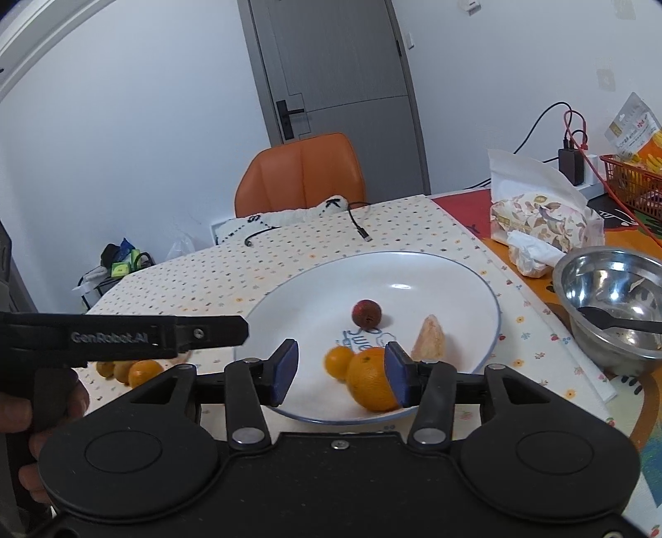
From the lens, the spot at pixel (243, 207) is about 100.1 cm away.
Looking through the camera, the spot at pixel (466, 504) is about 3.7 cm away.
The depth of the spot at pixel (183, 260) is 58.9 cm.
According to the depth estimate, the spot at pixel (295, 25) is 131.3 cm from the camera.
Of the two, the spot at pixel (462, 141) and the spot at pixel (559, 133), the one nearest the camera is the spot at pixel (559, 133).
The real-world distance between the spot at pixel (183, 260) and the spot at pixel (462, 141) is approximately 121.5 cm.
